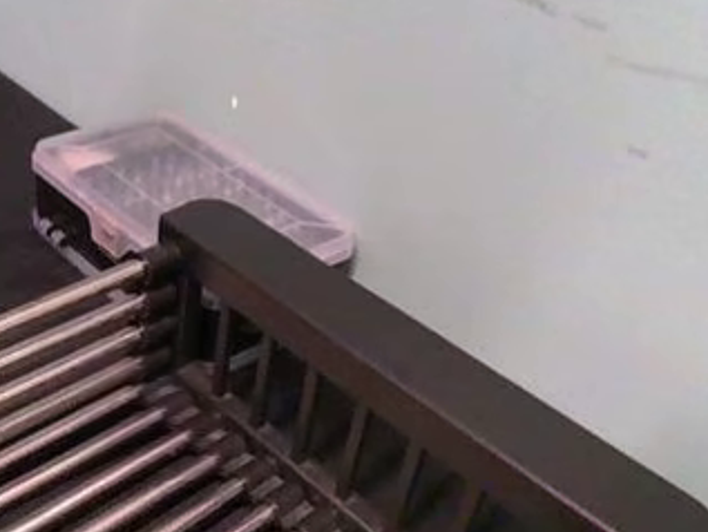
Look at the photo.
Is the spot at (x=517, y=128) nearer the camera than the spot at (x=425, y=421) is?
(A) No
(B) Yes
A
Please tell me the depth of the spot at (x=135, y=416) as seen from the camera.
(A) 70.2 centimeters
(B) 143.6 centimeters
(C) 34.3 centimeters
C
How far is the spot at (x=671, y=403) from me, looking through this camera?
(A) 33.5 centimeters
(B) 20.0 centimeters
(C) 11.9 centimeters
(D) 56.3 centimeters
A
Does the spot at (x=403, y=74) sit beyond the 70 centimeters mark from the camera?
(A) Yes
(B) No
B
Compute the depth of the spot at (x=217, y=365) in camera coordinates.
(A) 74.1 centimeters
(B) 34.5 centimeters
B
